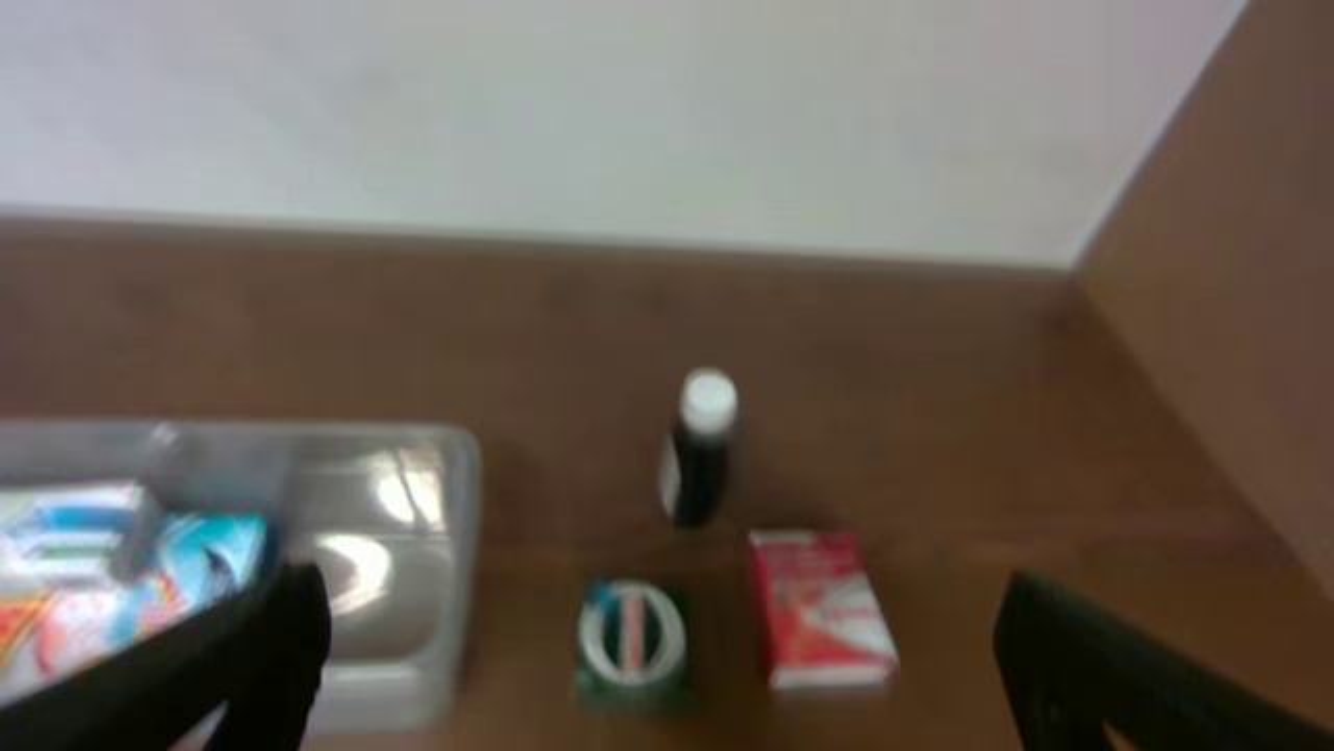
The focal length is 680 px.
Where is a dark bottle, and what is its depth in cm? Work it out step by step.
Location: (693, 476)
Endpoints: (668, 442), (729, 454)
Apparent size = √((729 − 668)² + (454 − 442)²) = 62 px
True size ≈ 3.7 cm
Depth = focal length × true size ÷ apparent size = 680 × 3.7 ÷ 62 = 40.6 cm
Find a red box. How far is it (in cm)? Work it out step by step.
Location: (830, 645)
Endpoints: (811, 532), (836, 684)
Apparent size = √((836 − 811)² + (684 − 532)²) = 154 px
True size ≈ 8.7 cm
Depth = focal length × true size ÷ apparent size = 680 × 8.7 ÷ 154 = 38.4 cm
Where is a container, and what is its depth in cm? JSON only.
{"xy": [363, 489], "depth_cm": 38.4}
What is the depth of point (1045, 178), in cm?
64.2
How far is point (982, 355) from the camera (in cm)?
61.4
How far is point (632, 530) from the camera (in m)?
0.445
